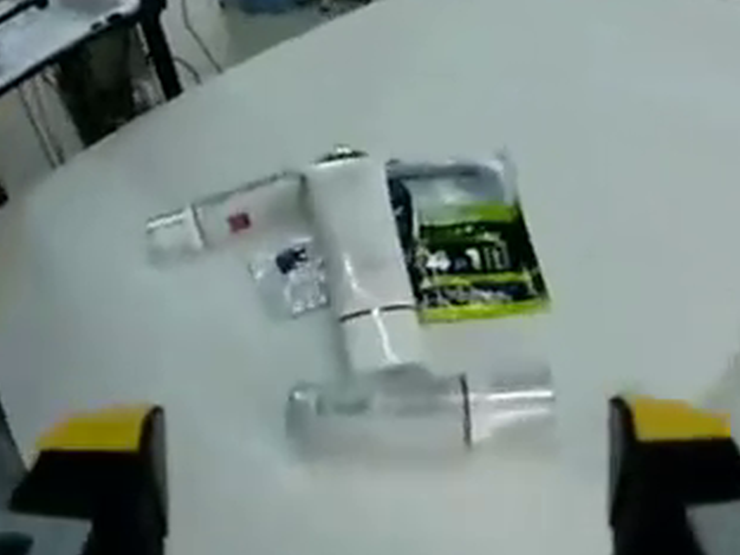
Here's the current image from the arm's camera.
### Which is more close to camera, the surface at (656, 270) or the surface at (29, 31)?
surface at (656, 270)

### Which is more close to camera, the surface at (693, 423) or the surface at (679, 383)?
surface at (693, 423)

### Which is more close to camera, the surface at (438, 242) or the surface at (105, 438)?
surface at (105, 438)

